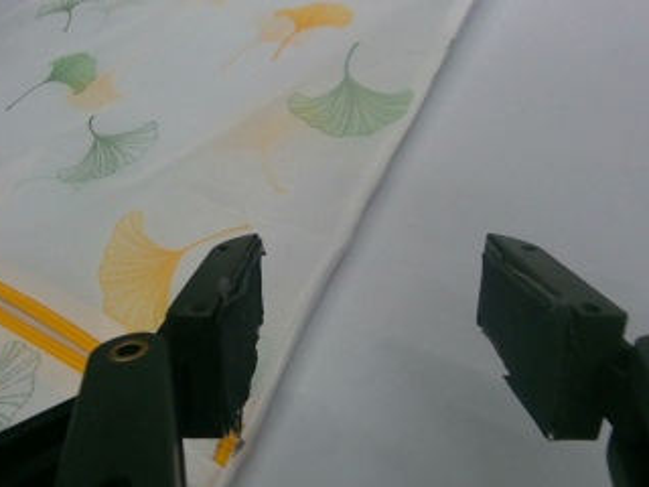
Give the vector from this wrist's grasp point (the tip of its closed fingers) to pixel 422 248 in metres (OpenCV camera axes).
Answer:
(0.024, -0.007, 0.045)

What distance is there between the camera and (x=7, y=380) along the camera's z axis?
6.40 inches

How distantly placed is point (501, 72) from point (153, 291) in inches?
7.15

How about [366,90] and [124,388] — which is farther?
[366,90]

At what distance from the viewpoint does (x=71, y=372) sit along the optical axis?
0.520 ft

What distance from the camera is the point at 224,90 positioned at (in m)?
0.240

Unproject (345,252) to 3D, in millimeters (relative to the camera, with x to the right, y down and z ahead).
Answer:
(8, 3, 163)

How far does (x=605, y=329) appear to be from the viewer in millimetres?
68

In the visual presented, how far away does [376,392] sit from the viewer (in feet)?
0.434

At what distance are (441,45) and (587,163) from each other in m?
0.101

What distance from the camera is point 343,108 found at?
0.210m

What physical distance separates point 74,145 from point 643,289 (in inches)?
10.63

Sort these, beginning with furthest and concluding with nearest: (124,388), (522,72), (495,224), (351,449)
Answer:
(522,72) → (495,224) → (351,449) → (124,388)

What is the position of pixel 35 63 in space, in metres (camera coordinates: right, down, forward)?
(-0.205, -0.128, 0.314)

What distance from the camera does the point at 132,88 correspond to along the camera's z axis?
0.262 meters

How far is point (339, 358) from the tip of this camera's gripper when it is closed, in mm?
40

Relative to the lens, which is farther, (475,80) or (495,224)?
(475,80)

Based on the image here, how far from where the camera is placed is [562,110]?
182 millimetres

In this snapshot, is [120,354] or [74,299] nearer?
[120,354]

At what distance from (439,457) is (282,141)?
0.480 ft

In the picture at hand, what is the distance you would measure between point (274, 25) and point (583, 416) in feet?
0.883

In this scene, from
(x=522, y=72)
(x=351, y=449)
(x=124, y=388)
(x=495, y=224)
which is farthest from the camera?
(x=522, y=72)

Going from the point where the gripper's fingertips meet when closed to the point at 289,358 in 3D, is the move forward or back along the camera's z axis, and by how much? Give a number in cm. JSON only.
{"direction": "forward", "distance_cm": 3.1}

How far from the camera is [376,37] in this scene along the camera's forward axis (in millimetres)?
241

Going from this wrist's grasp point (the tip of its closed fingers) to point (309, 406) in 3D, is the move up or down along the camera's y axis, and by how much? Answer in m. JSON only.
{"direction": "down", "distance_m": 0.041}

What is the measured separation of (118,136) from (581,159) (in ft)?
0.728

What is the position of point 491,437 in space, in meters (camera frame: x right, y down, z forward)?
(0.046, 0.053, 0.119)
